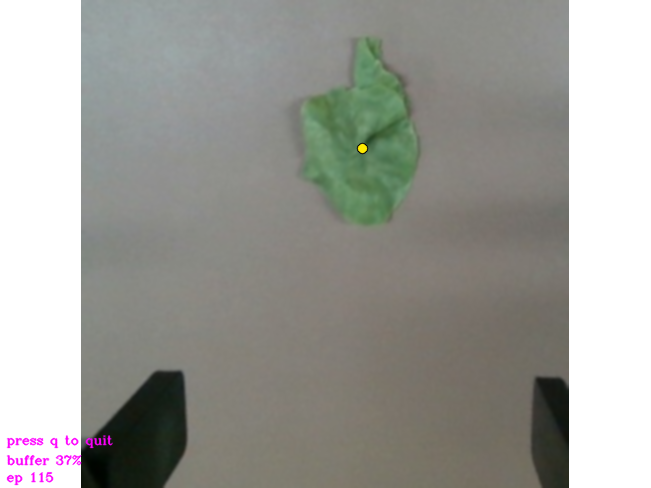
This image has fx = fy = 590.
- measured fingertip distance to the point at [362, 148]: 12.9 inches.
